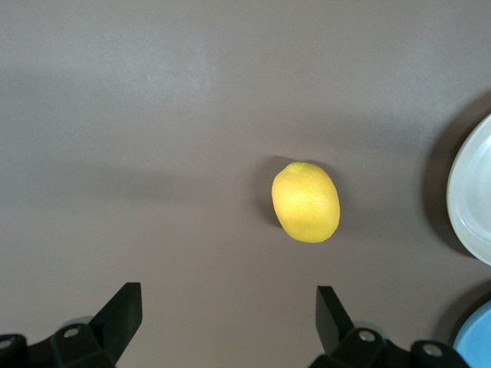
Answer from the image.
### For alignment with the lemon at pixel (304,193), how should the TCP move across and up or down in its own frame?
right: 0.060m; up: 0.047m

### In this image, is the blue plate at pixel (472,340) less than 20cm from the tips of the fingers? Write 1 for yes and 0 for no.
0

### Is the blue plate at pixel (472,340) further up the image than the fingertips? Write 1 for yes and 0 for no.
0

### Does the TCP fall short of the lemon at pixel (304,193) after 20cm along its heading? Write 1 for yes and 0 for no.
0

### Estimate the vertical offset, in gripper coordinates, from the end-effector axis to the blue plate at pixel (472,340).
down: 0.137m

